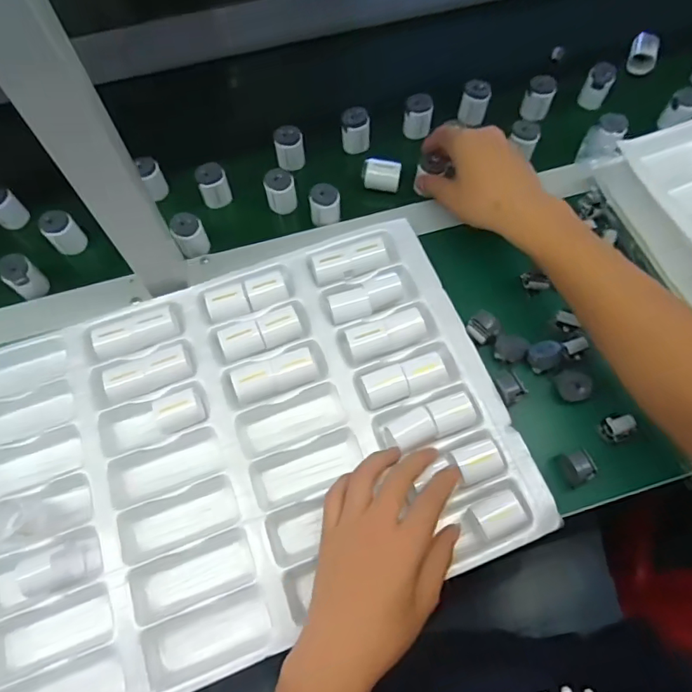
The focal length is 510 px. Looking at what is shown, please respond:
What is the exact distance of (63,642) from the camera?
0.385m

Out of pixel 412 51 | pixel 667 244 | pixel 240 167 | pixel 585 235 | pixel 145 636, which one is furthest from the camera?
pixel 240 167

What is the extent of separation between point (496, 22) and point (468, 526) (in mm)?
858

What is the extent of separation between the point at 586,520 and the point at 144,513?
0.459m

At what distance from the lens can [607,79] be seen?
56.8 centimetres

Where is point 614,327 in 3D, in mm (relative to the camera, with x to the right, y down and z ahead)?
(213, -15, 402)

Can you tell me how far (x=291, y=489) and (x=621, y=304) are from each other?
304mm

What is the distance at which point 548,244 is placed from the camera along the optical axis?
0.422m

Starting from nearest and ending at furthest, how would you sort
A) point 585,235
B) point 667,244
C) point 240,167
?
1. point 585,235
2. point 667,244
3. point 240,167

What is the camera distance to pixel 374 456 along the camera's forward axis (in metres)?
0.399

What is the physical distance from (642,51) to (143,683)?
81.5 cm

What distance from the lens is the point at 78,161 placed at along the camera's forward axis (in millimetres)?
331

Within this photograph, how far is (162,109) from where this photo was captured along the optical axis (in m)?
0.975

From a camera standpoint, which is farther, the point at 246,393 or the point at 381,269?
the point at 381,269

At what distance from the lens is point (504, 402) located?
438 millimetres

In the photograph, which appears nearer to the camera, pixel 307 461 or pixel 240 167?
pixel 307 461

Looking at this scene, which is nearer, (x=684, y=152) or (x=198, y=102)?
(x=684, y=152)

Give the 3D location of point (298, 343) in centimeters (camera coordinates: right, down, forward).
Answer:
(-4.4, -0.2, 45.9)

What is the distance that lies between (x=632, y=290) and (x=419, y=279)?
0.178 m

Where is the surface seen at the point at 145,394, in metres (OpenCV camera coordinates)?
(-0.178, 0.043, 0.450)

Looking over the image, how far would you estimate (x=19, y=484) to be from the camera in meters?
0.445

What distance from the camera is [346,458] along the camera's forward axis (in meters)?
0.434

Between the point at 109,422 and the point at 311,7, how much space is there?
32.04 inches
